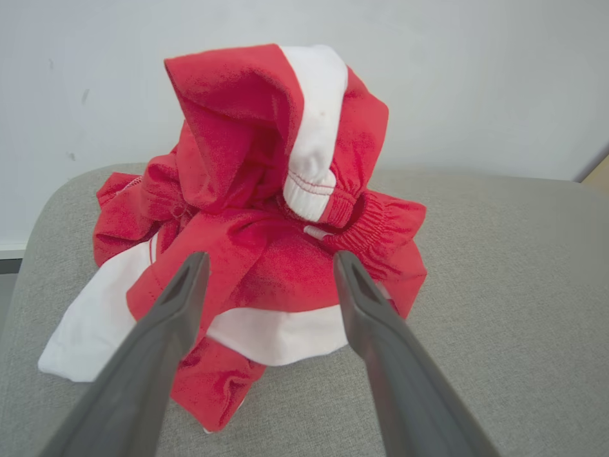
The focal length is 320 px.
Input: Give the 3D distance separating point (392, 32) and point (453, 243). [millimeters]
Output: 314
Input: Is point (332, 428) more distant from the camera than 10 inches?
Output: No
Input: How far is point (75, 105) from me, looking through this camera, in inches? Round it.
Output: 15
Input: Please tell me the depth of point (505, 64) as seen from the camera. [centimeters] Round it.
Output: 52
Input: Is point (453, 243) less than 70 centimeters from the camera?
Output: Yes
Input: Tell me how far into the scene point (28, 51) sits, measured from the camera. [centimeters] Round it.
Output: 34
